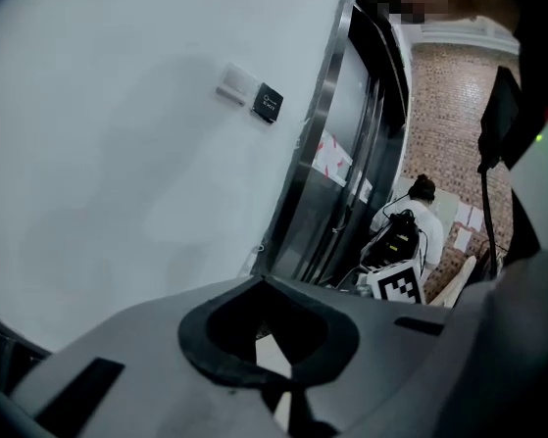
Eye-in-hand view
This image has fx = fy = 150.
**Tell me how far into the scene the white plate at [232, 84] sits, measured from the camera.
[A] 0.272 m
[B] 0.152 m
[C] 0.084 m
[D] 0.489 m**
[A]

**How far is the surface at [293, 245] from the white plate at [232, 84]?
[A] 1.705 m
[B] 0.586 m
[C] 0.999 m**
[C]

**Quick one: depth of the surface at [337, 161]?
[A] 1.654 m
[B] 1.052 m**
[B]

**What is the true 3D distance from the surface at [295, 88] to the surface at [359, 143]?
[A] 1.085 m
[B] 0.753 m
[C] 1.564 m**
[A]

**Give the depth of the surface at [353, 194] relative to the camera.
[A] 2.353 m
[B] 1.362 m**
[B]

**From this vantage point, how far off is the surface at [359, 143]?
[A] 1.166 m
[B] 0.679 m**
[A]

